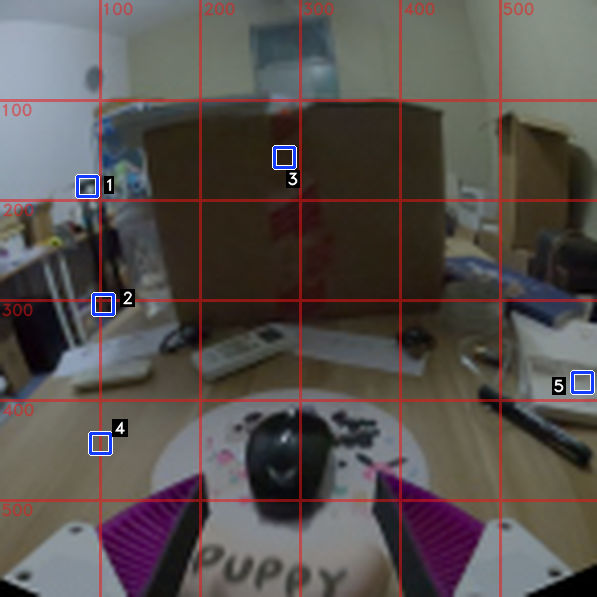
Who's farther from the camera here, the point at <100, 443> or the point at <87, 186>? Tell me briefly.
It's the point at <87, 186>.
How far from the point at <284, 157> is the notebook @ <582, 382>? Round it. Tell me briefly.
Close to 46 centimetres.
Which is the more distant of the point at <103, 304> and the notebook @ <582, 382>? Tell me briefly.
It's the point at <103, 304>.
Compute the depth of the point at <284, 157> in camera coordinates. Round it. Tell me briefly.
Its depth is about 45 centimetres.
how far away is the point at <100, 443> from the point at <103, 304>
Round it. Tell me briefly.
Roughly 272 centimetres.
